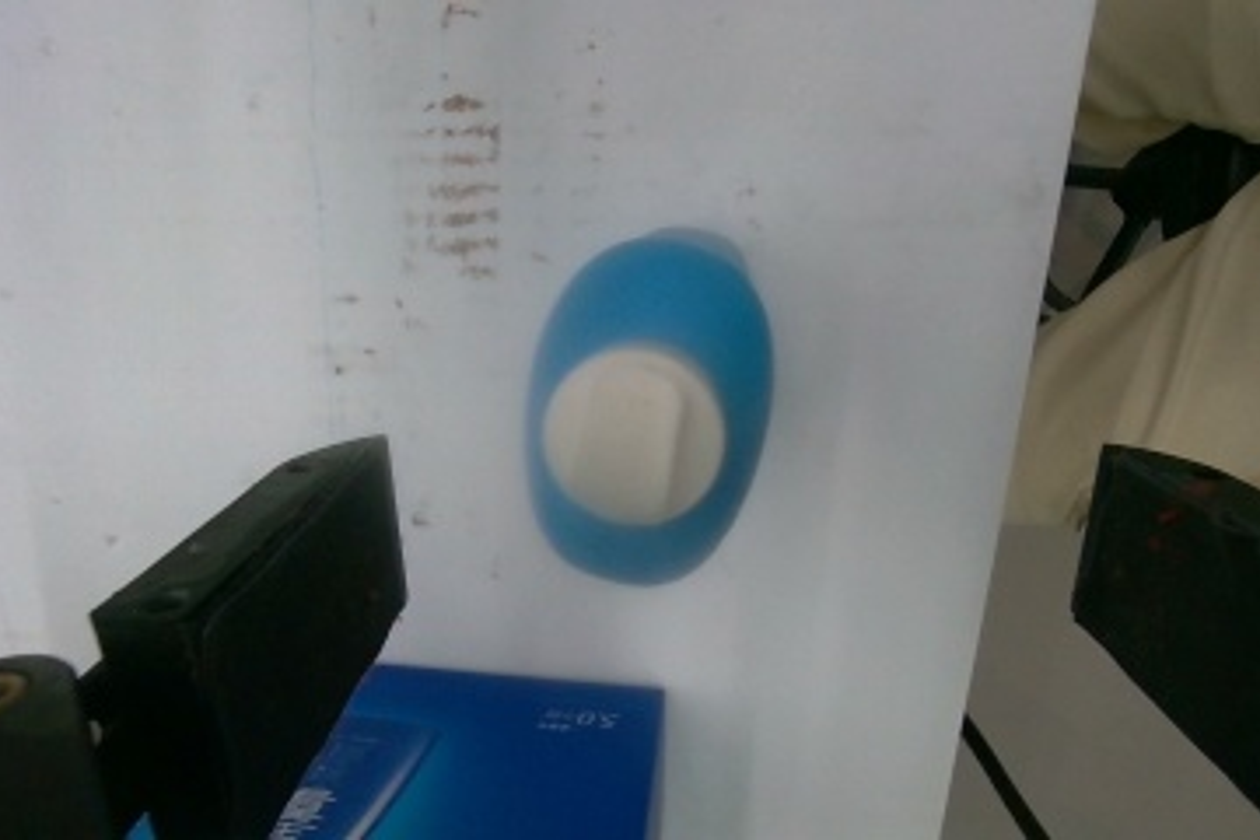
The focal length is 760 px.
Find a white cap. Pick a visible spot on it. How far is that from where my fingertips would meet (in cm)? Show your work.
Where the fingertips would meet: at (723, 472), depth: about 11.4 cm
White cap: at (635, 435), depth: about 12.5 cm
Ahead = object depth - fingertip depth = 12.5 - 11.4 = 1.1 cm
Right of the fingertips: about -1.3 cm
Down from the fingertips: about -0.5 cm
Straight-line distance = sqrt(ahead^2 + right^2 + down^2) = sqrt(1.1^2 + (-1.3)^2 + (-0.5)^2) = 1.8 cm
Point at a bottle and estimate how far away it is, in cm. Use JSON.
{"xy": [652, 316], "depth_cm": 14.8}
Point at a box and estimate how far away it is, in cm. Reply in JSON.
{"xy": [502, 750], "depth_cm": 30.2}
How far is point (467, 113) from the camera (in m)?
0.302
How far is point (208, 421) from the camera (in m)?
0.333
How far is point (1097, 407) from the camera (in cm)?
42.0
